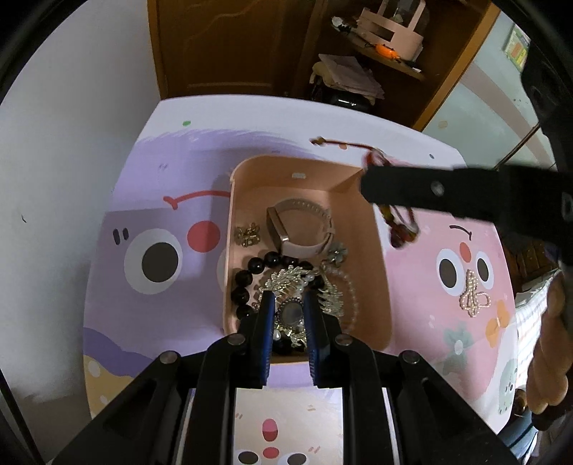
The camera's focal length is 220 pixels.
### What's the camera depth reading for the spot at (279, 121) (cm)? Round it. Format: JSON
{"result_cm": 29}

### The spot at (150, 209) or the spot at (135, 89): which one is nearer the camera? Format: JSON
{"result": "spot at (150, 209)"}

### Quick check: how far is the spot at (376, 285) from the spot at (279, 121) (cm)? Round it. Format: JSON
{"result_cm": 26}

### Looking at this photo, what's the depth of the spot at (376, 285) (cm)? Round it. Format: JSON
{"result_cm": 18}

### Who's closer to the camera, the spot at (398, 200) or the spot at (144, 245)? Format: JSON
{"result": "spot at (398, 200)"}

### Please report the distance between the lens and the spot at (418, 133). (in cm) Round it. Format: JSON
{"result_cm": 36}

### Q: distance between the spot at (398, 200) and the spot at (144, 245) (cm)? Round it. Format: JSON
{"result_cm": 22}

